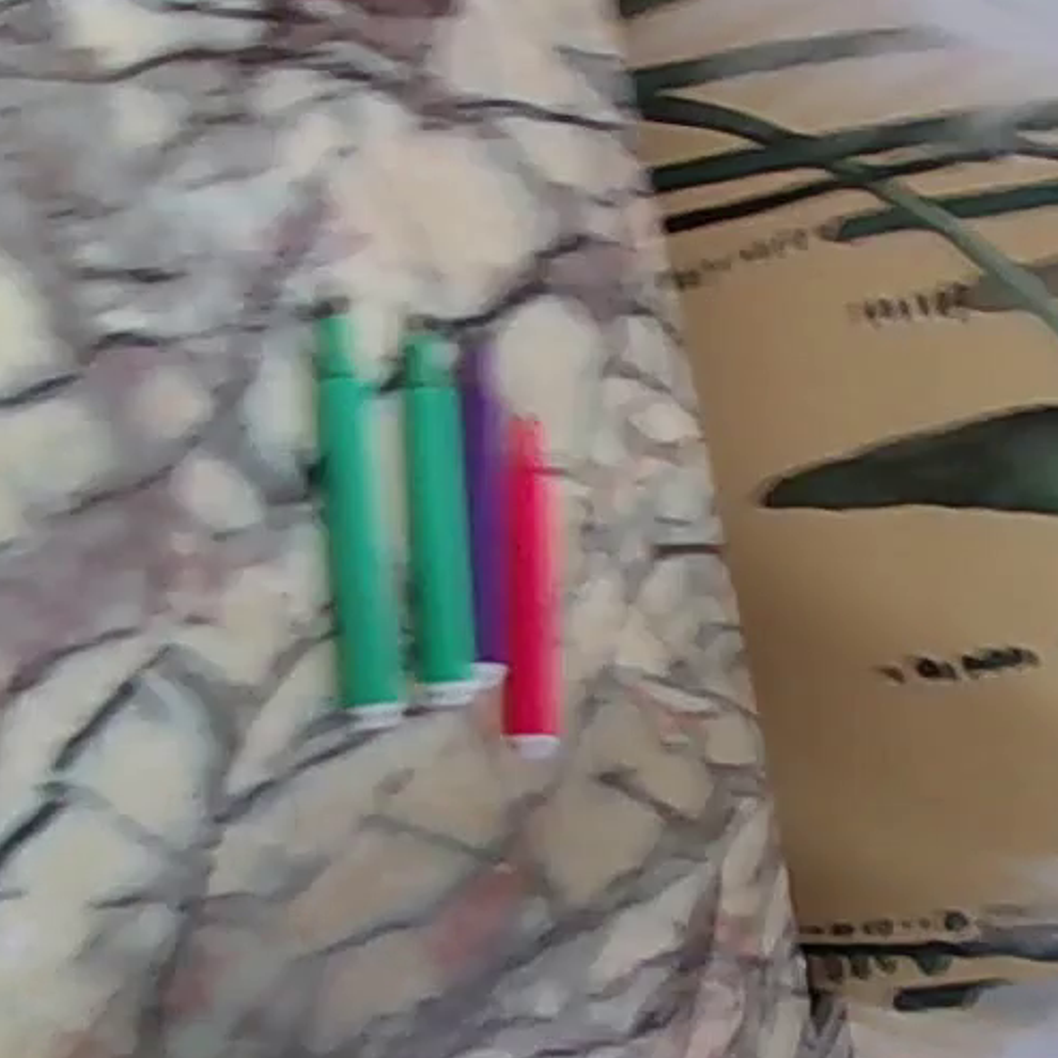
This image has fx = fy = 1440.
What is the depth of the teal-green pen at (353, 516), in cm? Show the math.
Actual size ≈ 11.8 cm
Endpoints: (330, 306), (376, 718)
Size in pixels = sqrt((376 - 330)^2 + (718 - 306)^2) = 415 px
Depth = focal length * actual size / size in pixels = 1440 * 11.8 / 415 = 40.9 cm
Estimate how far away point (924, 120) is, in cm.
68.6
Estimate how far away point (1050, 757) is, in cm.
74.6
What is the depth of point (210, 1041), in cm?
31.8
